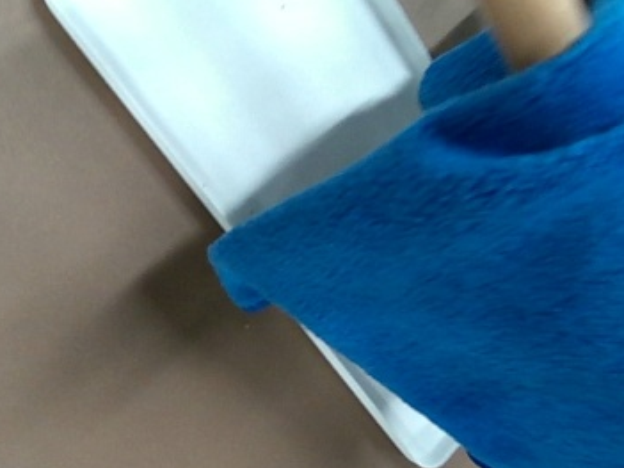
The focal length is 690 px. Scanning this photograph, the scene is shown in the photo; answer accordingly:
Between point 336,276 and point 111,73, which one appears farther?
point 111,73

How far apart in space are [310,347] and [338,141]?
0.079 metres

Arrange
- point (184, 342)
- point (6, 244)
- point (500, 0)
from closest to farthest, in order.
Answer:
point (500, 0)
point (6, 244)
point (184, 342)

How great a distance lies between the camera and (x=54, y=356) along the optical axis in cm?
21.5

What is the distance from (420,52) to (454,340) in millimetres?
149

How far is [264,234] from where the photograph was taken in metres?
0.176

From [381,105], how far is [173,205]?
0.093 meters

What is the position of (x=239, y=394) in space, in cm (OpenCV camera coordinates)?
(-2.7, 5.9, 25.0)

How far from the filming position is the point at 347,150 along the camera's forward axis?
268 mm

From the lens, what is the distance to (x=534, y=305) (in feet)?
0.507

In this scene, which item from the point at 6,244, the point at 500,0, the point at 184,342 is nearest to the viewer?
the point at 500,0

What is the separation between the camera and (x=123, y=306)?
0.744 feet

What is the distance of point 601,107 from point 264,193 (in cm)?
13.5

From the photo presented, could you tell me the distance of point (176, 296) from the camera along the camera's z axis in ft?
0.777

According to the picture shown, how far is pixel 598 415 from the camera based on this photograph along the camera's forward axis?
0.169m

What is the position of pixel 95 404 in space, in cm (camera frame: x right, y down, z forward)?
(-7.3, 5.7, 22.2)

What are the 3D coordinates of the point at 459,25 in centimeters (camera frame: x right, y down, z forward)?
(5.9, -8.4, 29.8)

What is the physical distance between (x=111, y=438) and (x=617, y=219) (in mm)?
169

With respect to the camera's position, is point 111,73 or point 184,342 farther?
point 184,342

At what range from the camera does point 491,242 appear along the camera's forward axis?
0.147m

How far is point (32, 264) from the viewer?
0.211 m

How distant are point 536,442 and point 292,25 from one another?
161mm

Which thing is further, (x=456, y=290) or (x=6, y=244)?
(x=6, y=244)
